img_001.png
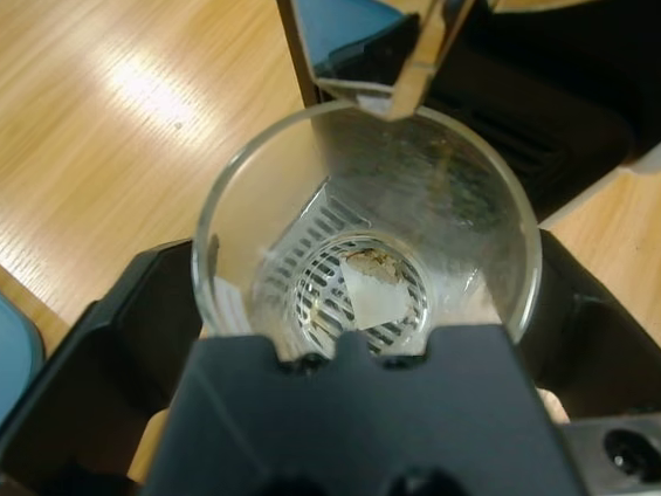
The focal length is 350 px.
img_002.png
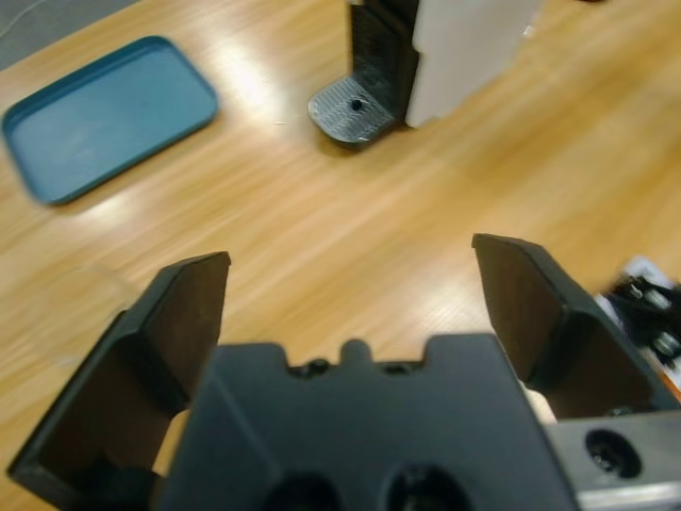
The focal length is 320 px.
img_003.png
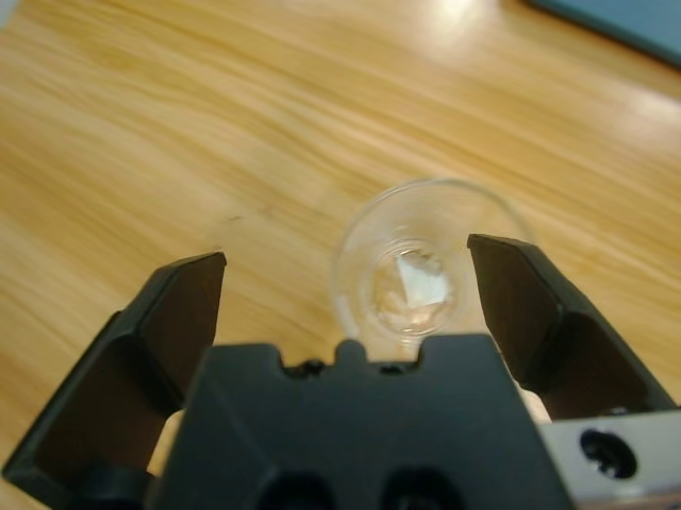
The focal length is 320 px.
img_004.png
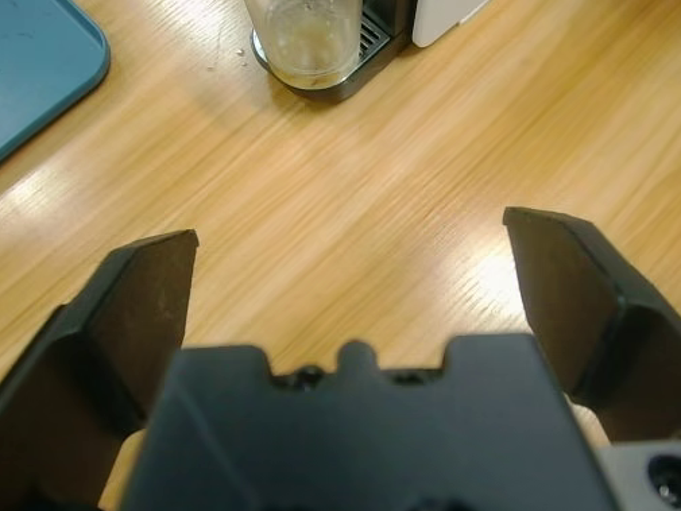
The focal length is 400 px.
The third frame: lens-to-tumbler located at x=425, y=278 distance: 8 inches
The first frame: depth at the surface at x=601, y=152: 3 inches
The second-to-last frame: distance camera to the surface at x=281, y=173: 8 inches
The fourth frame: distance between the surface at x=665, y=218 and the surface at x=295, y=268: 10 inches
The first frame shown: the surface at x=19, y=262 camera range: 8 inches
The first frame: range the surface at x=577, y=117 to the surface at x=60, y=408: 4 inches
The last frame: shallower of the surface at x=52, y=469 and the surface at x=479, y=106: the surface at x=52, y=469
